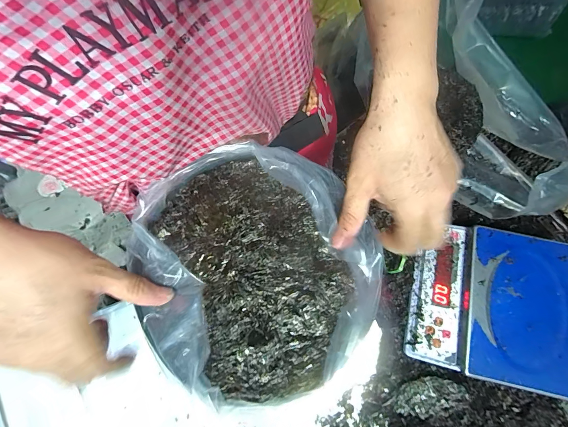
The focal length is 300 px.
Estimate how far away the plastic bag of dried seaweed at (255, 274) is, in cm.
26.4
